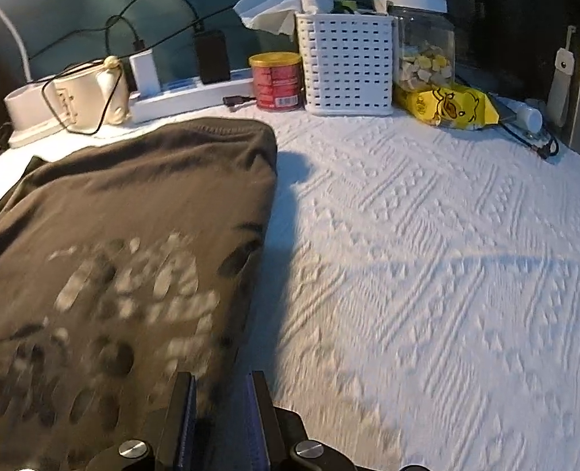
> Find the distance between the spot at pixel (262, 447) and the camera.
It's 7.4 centimetres away.
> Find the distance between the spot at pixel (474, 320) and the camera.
It's 17.2 centimetres away.
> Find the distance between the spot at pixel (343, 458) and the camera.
It's 7.0 centimetres away.
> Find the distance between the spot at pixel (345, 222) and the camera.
It's 23.3 centimetres away.
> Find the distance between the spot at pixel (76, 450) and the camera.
It's 10.4 centimetres away.
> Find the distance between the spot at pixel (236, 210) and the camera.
It's 21.5 centimetres away.
